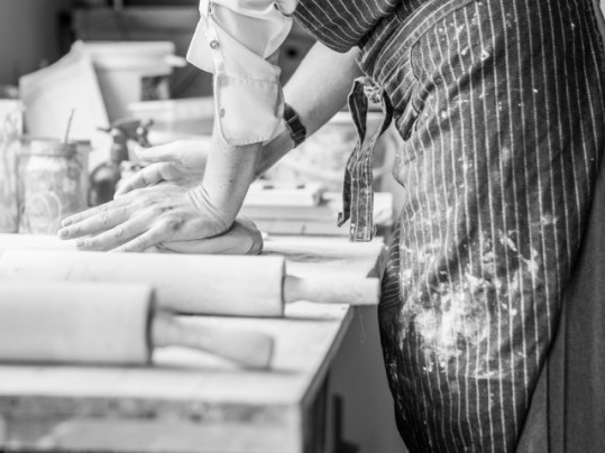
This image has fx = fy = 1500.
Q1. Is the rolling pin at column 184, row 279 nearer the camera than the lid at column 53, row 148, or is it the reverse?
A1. The closer one is the rolling pin.

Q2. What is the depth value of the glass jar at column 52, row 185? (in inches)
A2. 77.8 inches or so.

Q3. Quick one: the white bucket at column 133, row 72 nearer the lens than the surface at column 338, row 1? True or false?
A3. false

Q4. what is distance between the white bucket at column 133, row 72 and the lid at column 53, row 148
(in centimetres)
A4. Roughly 78.7 centimetres in a straight line.

